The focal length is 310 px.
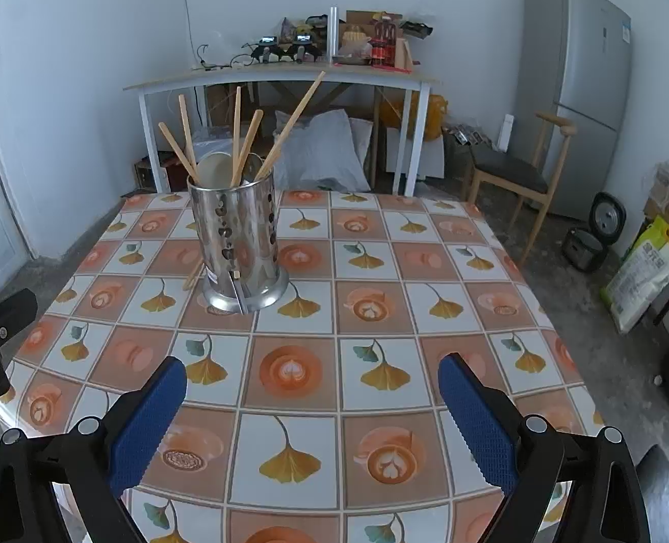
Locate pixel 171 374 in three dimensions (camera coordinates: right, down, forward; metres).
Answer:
(-0.053, 0.034, 0.088)

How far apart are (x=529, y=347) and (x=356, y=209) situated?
37.9cm

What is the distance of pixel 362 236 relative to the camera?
50.4cm

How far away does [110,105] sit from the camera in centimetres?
127.9

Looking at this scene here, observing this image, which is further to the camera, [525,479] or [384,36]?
[384,36]

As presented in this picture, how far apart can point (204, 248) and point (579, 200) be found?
2317mm

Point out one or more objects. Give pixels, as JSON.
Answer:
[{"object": "rice cooker", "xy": [586, 245]}, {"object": "bag", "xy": [645, 270]}]

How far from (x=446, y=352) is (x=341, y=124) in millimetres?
1421

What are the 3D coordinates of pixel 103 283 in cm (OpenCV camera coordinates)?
(-34.9, 1.9, 37.9)

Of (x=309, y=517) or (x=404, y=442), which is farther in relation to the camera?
(x=404, y=442)

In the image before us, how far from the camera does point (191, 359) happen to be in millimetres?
302

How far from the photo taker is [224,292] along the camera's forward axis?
356 mm

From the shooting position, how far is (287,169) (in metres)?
1.45

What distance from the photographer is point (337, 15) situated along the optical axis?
110.3 centimetres

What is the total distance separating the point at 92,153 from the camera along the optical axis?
124.9cm

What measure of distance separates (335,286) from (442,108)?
5.737 feet

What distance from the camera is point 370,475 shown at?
0.731 feet
